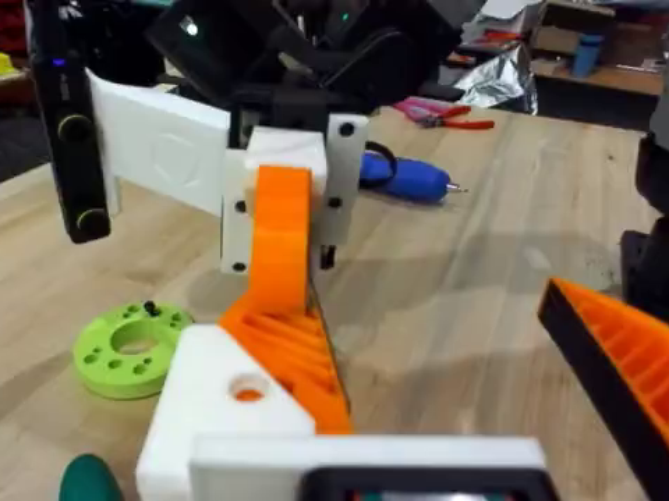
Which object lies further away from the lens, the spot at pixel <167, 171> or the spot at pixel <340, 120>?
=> spot at pixel <167, 171>
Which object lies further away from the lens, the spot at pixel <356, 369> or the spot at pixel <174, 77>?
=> spot at pixel <174, 77>
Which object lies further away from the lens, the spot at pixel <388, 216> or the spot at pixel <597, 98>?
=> spot at pixel <597, 98>
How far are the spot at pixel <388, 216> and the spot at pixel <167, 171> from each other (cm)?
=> 34
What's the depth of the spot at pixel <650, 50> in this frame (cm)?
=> 181
